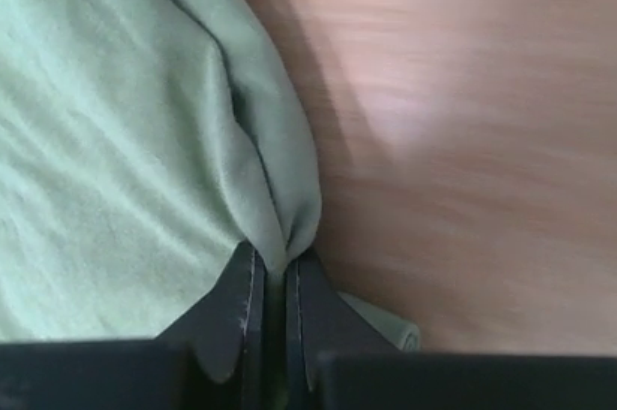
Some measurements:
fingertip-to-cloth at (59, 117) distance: 0.078m
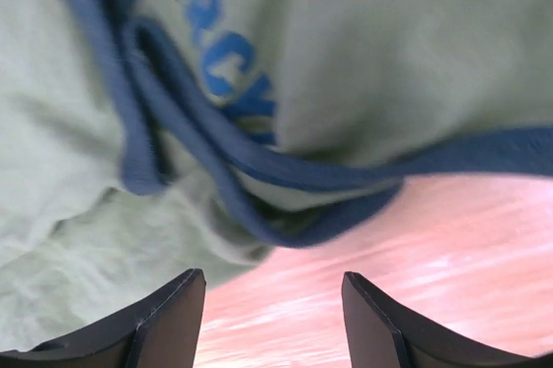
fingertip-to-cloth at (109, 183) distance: 0.100m
